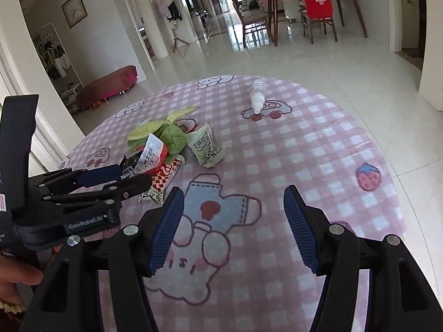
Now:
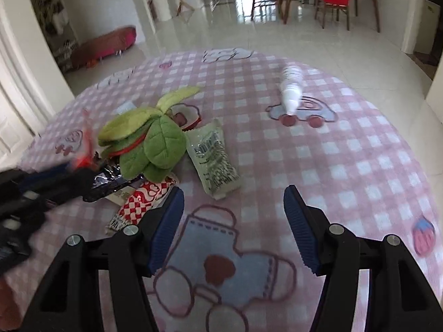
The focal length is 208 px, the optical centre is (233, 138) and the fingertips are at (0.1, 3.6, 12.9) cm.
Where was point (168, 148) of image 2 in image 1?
[175, 142]
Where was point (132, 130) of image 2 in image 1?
[151, 132]
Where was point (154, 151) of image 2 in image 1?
[166, 145]
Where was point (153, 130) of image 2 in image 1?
[164, 133]
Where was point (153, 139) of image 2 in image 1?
[165, 138]
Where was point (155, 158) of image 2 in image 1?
[167, 148]
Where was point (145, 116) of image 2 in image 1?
[159, 125]
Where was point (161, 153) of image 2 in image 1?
[171, 145]
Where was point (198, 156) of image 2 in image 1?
[195, 147]
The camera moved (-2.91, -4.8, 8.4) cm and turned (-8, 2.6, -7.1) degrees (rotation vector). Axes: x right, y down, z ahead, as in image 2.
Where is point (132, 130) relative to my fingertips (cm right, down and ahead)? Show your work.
In image 1: (151, 132)
Lens distortion: small
Without the rotation = (151, 132) rotated by (8, -2.6, 7.1) degrees = (142, 91)
Shift in y = 91 − 130 = -39 px
Pixels from centre = 91 − 138 = -47 px
Depth = (focal length × move down − pixels from centre × move ahead) ÷ shift = (208 × (-4.8) − (-47) × 8.4) ÷ (-39) = (-998.4 − (-394.8)) ÷ (-39) = -603.6 ÷ (-39) = 15.5 cm
Right of the camera ≈ -8.2 cm
Down from the camera ≈ -0.7 cm
From the fingertips = (right, down, depth) − fingertips = (-8.2, -0.7, 15.5) − (0.1, 3.6, 12.9) = (-8.3, -4.3, 2.6) cm
Would closing now pinch that exact spot? no
